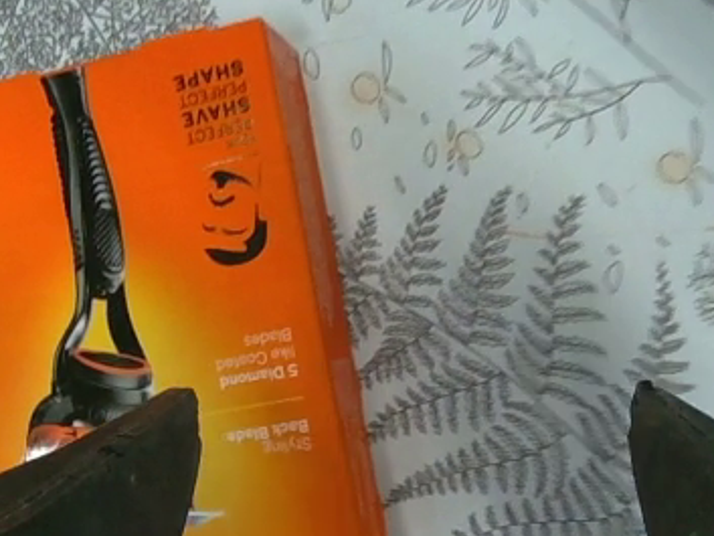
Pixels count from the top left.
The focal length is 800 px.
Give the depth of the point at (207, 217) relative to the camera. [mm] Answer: 213 mm.
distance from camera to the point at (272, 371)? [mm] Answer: 206 mm.
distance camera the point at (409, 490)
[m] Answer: 0.220 m.
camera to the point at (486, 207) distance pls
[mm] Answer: 219 mm.
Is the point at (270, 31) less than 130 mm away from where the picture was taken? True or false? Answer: False.
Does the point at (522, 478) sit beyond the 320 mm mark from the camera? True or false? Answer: False.
